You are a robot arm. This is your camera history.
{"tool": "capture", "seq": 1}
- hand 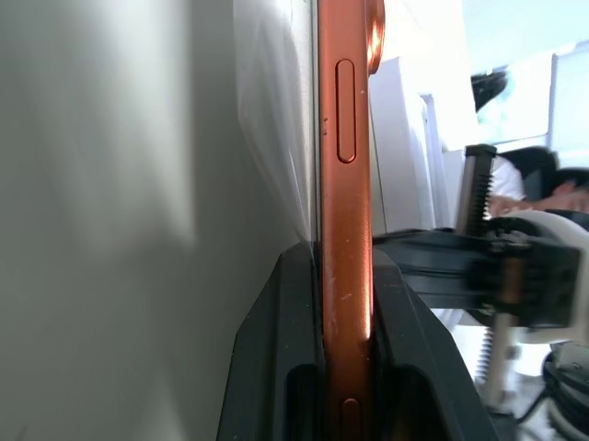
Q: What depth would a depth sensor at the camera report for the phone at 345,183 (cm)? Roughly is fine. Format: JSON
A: {"result_cm": 7}
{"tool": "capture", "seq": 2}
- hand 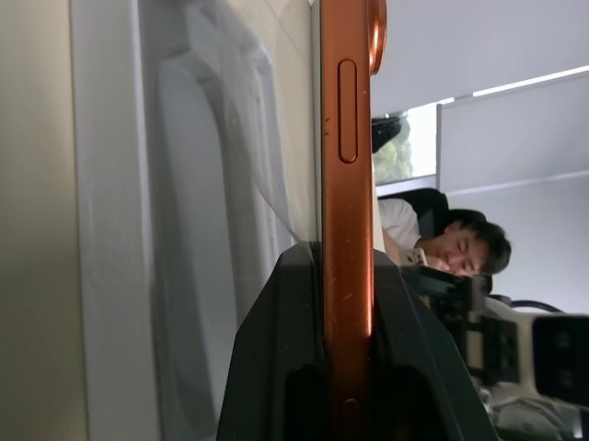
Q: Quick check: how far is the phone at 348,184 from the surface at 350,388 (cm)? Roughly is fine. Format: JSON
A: {"result_cm": 4}
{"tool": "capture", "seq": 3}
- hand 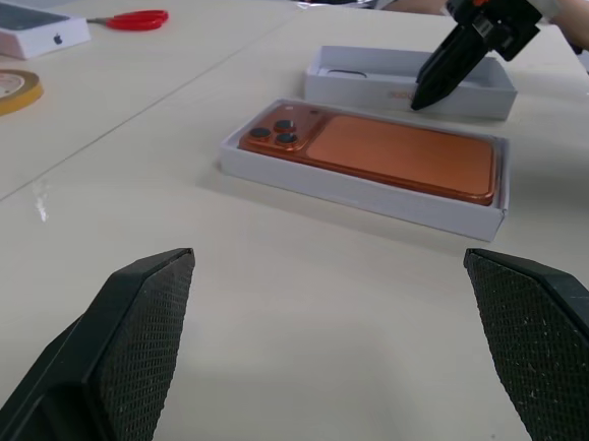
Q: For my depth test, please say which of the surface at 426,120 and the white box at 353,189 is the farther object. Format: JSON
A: {"result": "surface at 426,120"}
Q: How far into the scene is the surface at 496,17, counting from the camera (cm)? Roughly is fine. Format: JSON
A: {"result_cm": 28}
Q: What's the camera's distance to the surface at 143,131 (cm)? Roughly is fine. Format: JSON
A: {"result_cm": 31}
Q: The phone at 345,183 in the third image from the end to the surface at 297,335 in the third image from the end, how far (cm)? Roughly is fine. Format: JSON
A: {"result_cm": 3}
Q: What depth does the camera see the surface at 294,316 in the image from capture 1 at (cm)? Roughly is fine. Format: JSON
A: {"result_cm": 6}
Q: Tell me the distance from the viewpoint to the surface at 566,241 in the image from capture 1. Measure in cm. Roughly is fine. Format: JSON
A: {"result_cm": 15}
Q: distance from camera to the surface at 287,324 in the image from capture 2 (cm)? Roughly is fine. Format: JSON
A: {"result_cm": 6}
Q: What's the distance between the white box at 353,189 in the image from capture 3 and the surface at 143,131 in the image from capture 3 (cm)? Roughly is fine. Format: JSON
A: {"result_cm": 18}
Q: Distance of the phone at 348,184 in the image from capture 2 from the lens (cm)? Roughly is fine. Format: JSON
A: {"result_cm": 7}
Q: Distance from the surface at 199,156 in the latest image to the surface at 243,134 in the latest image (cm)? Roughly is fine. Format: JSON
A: {"result_cm": 4}
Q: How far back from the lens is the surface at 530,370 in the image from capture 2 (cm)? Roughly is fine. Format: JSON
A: {"result_cm": 20}
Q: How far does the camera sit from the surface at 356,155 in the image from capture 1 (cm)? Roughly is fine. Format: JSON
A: {"result_cm": 7}
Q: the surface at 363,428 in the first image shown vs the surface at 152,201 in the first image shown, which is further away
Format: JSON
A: {"result": "surface at 152,201 in the first image shown"}
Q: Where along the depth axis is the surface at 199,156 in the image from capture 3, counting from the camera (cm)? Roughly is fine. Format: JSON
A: {"result_cm": 29}
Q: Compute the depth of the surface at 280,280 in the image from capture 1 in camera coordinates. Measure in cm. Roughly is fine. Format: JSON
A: {"result_cm": 7}
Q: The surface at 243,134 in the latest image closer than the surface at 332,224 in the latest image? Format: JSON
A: {"result": false}
